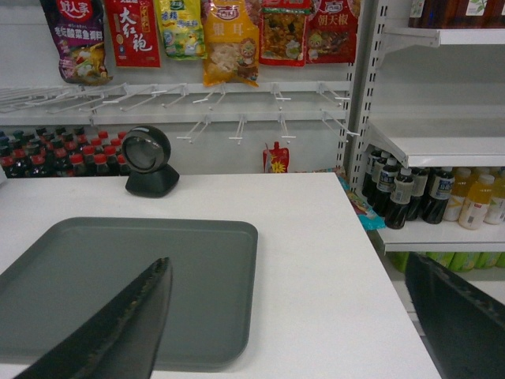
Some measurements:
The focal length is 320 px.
The straight-line distance between the gripper tips and the silver tray at [149, 275] is 4.2cm.
The straight-line distance between the gripper tips and the bare checkout at [316, 261] is 39.4cm.
